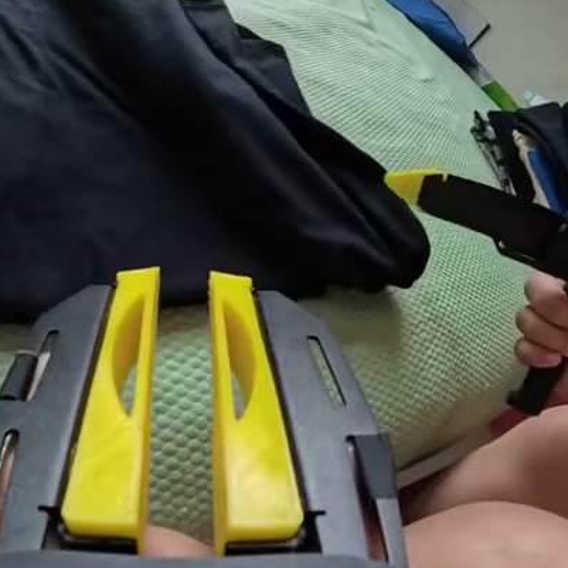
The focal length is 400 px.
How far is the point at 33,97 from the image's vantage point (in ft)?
0.64

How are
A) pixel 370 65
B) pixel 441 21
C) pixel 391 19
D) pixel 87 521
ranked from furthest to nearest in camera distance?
pixel 441 21, pixel 391 19, pixel 370 65, pixel 87 521

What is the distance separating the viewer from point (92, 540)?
55mm

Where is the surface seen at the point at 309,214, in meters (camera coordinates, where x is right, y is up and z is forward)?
(0.018, 0.046, 0.267)

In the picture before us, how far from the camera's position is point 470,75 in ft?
4.24

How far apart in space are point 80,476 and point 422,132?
1.970 ft

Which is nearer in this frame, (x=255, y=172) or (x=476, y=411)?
(x=255, y=172)

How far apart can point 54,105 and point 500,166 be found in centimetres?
66.9

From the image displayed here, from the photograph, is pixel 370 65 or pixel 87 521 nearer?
pixel 87 521

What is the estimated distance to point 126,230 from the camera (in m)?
0.21

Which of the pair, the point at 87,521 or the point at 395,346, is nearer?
the point at 87,521

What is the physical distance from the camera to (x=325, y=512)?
67 millimetres

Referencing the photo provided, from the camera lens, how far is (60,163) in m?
0.20

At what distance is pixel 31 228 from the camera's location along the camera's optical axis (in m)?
0.17

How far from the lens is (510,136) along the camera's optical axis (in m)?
0.59

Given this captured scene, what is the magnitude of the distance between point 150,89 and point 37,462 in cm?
26.2

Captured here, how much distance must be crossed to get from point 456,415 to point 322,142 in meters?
0.27

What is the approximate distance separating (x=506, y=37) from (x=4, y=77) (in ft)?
5.27

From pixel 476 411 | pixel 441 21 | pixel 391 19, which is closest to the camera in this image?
pixel 476 411

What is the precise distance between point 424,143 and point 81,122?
45.4 centimetres

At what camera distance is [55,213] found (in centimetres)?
18.3

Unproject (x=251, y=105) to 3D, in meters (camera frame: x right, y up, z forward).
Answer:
(-0.018, 0.123, 0.261)

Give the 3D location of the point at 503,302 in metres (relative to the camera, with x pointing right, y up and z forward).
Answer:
(0.246, -0.018, 0.418)
